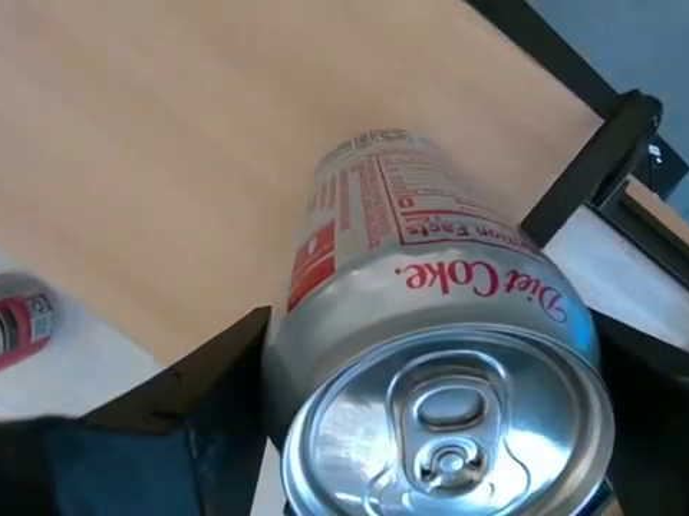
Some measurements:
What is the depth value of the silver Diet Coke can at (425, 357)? Roughly 7.2 cm.
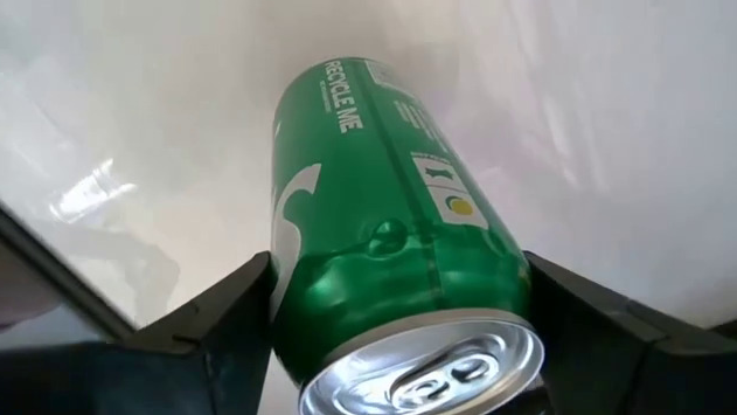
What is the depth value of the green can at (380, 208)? Roughly 7.9 cm.
